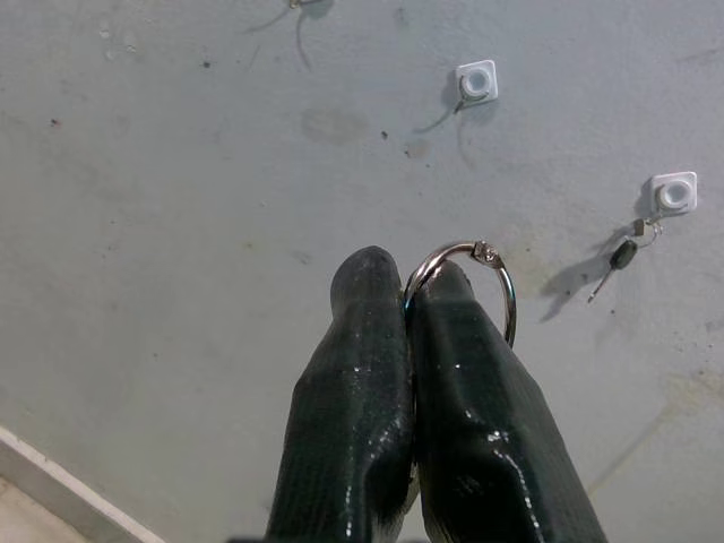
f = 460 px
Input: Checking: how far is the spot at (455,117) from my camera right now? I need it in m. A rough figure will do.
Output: about 0.51 m
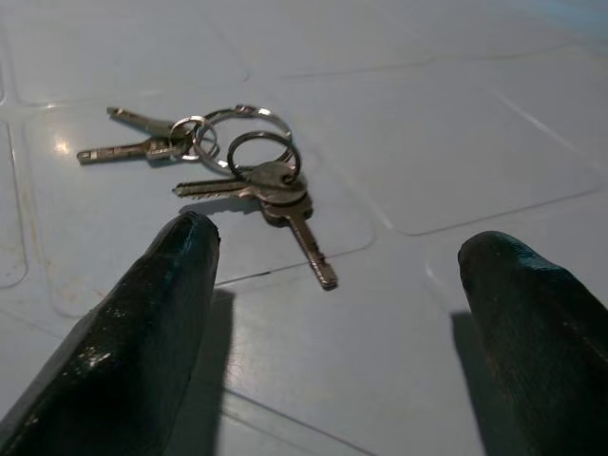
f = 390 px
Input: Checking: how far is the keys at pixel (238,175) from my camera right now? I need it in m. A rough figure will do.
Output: about 0.14 m
